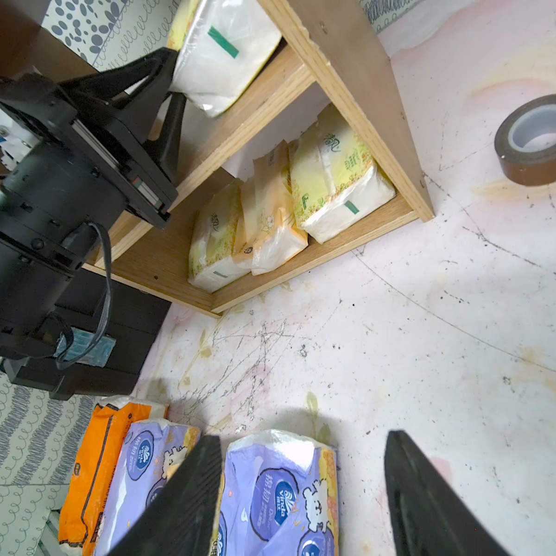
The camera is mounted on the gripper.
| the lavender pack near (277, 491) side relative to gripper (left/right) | Left. |
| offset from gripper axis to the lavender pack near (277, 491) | 1.8 centimetres to the left; 16.0 centimetres down. |
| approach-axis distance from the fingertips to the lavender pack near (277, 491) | 8.1 centimetres. |
